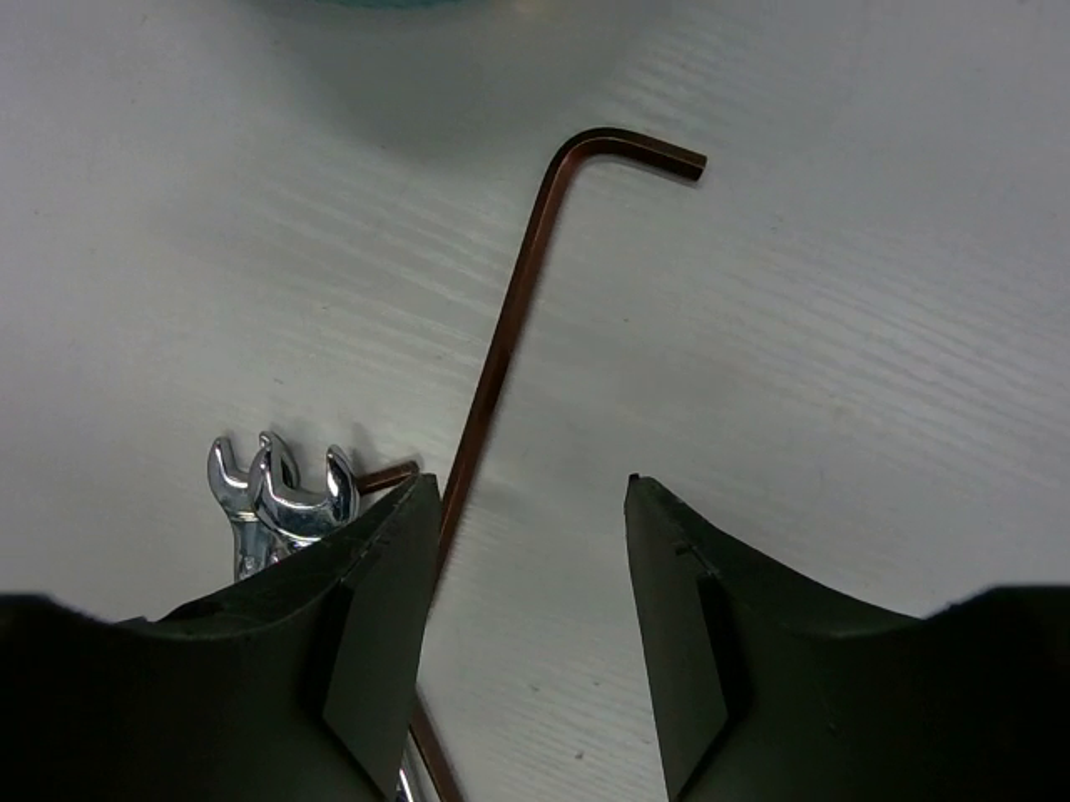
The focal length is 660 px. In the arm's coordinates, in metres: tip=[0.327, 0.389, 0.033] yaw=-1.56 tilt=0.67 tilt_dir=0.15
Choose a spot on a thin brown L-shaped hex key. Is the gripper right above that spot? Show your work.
Thin brown L-shaped hex key: at (619, 142)
Spot straight below the gripper: (540, 459)
Error right in the image ≈ 0.020 m
Error up in the image ≈ 0.078 m
Image right, in the arm's axes = (cos(yaw), sin(yaw)) = (cos(-1.56), sin(-1.56)) = (0.011, -1.000)
Image up, in the arm's axes = (-sin(yaw), cos(yaw)) = (1.000, 0.011)
Move = error right · image right + error up · image up = 0.020 · (0.011, -1.000) + 0.078 · (1.000, 0.011) = (0.078, -0.019) m
Target = tip + move = (0.327, 0.389) + (0.078, -0.019) = (0.405, 0.370) m
Distance to move = √(0.078² + (-0.019)²) = 0.080 m
Lined up (within 0.02 m)? 0.080 ≥ 0.02, so no
